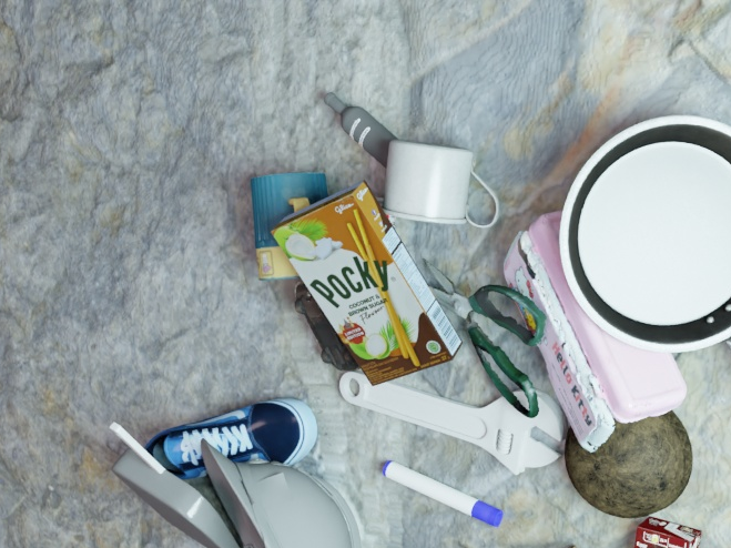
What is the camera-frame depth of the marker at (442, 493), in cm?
107.1
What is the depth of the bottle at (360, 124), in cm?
102.0
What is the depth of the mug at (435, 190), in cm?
96.3
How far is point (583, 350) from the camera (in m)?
0.863
